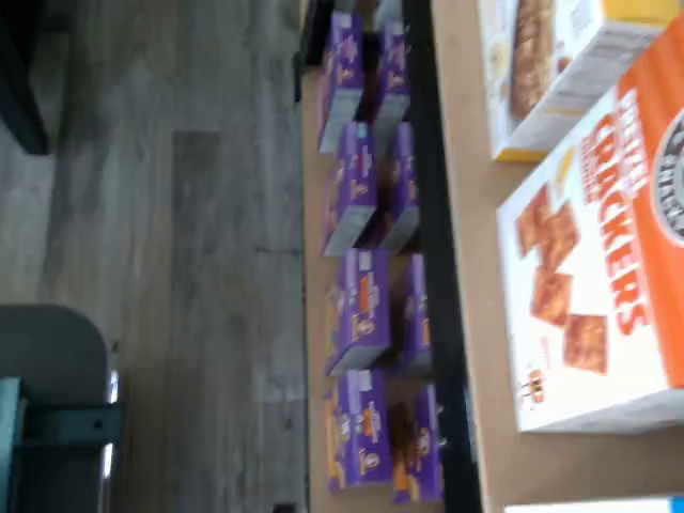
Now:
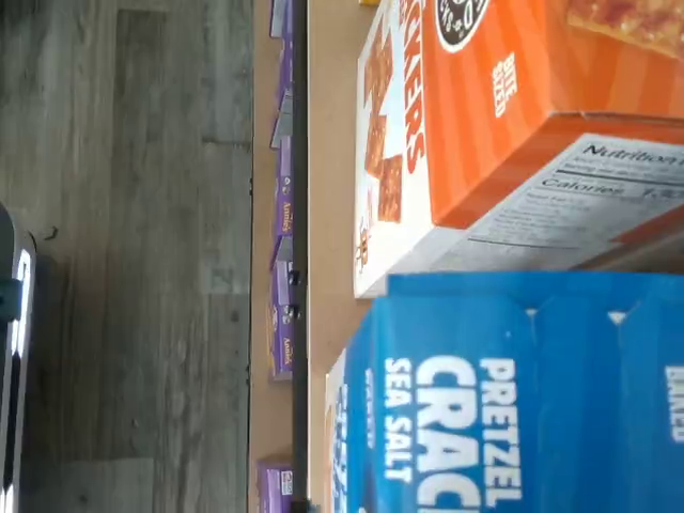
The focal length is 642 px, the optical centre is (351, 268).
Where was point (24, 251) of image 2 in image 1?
[113, 372]
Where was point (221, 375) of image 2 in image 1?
[278, 485]
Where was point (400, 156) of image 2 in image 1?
[603, 317]
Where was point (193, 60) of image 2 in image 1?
[245, 176]
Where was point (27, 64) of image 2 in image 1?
[89, 183]
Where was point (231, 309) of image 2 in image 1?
[285, 416]
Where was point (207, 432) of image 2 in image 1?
out of view
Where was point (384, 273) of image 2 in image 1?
[578, 418]
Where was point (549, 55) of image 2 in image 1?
out of view
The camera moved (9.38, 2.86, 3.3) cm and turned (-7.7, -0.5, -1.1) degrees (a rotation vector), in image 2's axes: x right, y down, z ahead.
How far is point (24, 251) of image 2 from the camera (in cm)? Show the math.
Same point in image 1: (113, 372)
Lens distortion: small
Corrected for the turn = (113, 372) rotated by (7.7, 0.5, 1.1) degrees = (121, 280)
Parallax in x = 121 − 24 = 97 px
Pixels from centre = 121 − 351 = -230 px
Depth = (focal length × move right − pixels from centre × move ahead) ÷ parallax = (642 × 9.38 − (-230) × 3.3) ÷ 97 = (6021.96 − (-759)) ÷ 97 = 6780.96 ÷ 97 = 69.9 cm
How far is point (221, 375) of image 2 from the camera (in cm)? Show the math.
Same point in image 1: (278, 485)
Lens distortion: small
Corrected for the turn = (278, 485) rotated by (7.7, 0.5, 1.1) degrees = (283, 391)
Parallax in x = 283 − 221 = 62 px
Pixels from centre = 283 − 351 = -68 px
Depth = (focal length × move right − pixels from centre × move ahead) ÷ parallax = (642 × 9.38 − (-68) × 3.3) ÷ 62 = (6021.96 − (-224.4)) ÷ 62 = 6246.36 ÷ 62 = 100.7 cm
